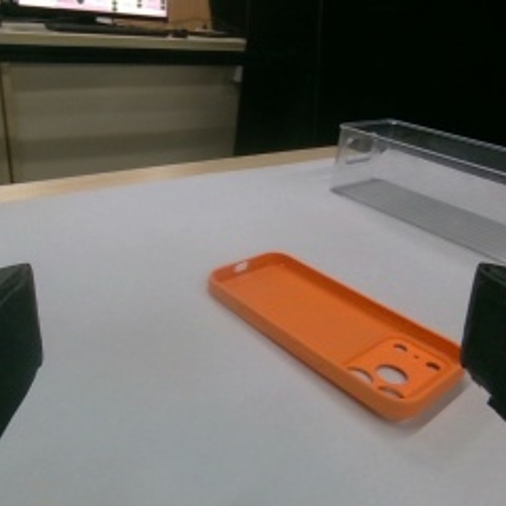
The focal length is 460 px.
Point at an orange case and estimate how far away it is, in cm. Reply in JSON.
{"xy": [378, 353], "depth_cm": 26.3}
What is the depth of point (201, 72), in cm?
176.4
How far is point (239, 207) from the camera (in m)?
0.446
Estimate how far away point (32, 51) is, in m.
1.029
